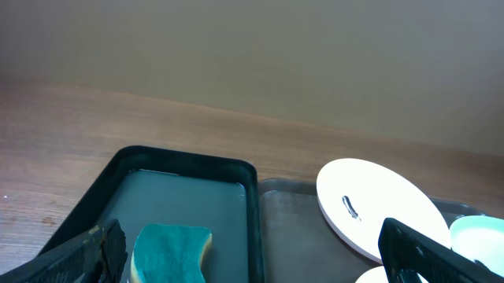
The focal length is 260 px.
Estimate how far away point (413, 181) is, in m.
0.498
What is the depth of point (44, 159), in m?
0.354
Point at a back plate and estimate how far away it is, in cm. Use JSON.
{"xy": [378, 205], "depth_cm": 38.3}
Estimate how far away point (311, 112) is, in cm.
63.5
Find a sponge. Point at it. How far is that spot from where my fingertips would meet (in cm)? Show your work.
Where the fingertips would meet: at (249, 232), depth: about 9.5 cm
Sponge: at (170, 251), depth: about 23.4 cm
Ahead = object depth - fingertip depth = 23.4 - 9.5 = 13.9 cm
Right of the fingertips: about -7.4 cm
Down from the fingertips: about 6.8 cm
Distance = sqrt(ahead^2 + right^2 + down^2) = sqrt(13.9^2 + (-7.4)^2 + 6.8^2) = 17.2 cm
